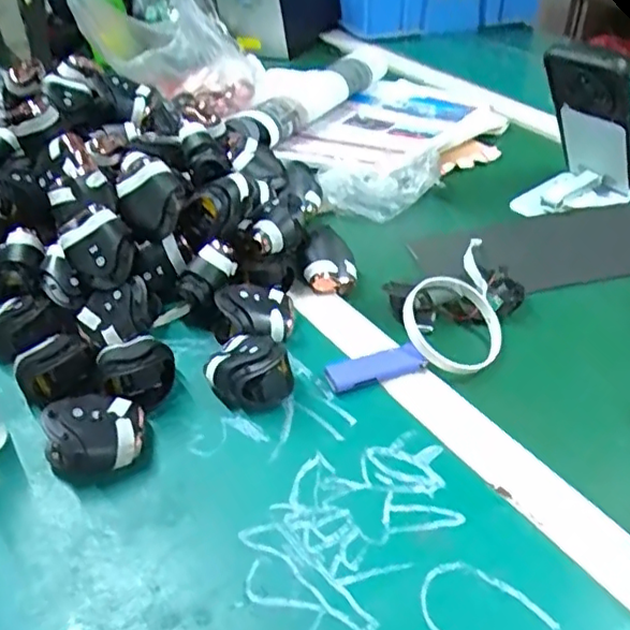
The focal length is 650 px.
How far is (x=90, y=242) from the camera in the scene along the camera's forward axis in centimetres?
51.1

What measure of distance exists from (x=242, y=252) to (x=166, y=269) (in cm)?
7.2

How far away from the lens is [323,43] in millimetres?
1112

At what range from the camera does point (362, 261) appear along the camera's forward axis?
0.638 meters

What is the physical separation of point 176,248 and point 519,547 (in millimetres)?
353

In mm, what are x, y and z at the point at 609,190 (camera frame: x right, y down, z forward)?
(317, -134, 700)

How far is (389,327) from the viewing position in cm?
62.2

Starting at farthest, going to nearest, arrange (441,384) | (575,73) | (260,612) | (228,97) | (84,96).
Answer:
(228,97) → (84,96) → (575,73) → (441,384) → (260,612)

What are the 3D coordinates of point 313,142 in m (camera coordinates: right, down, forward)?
(-0.001, -0.213, 0.800)

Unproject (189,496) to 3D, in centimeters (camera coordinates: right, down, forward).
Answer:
(-8.0, 11.6, 41.9)

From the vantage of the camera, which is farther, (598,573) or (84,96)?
(84,96)

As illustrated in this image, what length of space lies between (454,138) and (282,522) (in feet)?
1.833

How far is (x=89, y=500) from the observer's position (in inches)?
16.41

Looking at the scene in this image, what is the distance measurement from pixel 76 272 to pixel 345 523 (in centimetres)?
29.0

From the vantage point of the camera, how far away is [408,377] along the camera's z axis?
0.484 metres

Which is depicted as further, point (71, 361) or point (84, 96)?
point (84, 96)

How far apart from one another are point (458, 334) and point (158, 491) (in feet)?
0.880

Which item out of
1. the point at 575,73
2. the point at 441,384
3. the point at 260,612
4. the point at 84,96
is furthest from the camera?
the point at 84,96

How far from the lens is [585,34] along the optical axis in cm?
211.5

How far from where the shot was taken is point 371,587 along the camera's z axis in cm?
36.6

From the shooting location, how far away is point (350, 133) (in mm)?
818

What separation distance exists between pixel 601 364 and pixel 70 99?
22.22 inches

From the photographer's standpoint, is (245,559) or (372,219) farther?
(372,219)
